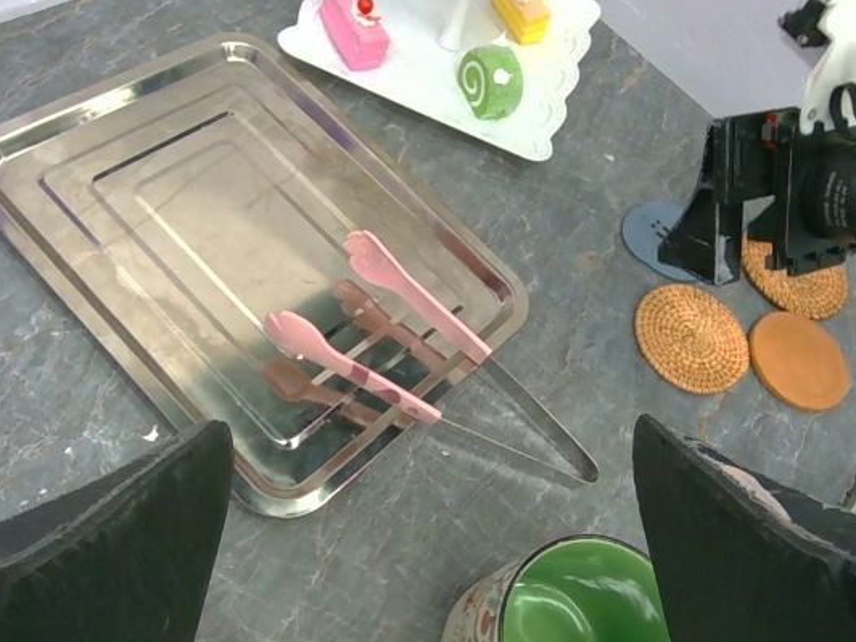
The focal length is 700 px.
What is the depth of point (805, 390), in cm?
55.9
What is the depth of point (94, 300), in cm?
44.6
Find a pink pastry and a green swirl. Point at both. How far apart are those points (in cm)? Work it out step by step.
Pink pastry: at (354, 4), depth ≈ 57.2 cm
Green swirl: at (489, 81), depth ≈ 57.9 cm
Offset in the image plane ≈ 12.8 cm
Depth offset = 57.9 − 57.2 = 0.7 cm
Straight-line distance = √(offset in the image plane² + depth offset²) = √(12.8² + 0.7²) = 12.8 cm
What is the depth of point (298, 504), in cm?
41.6
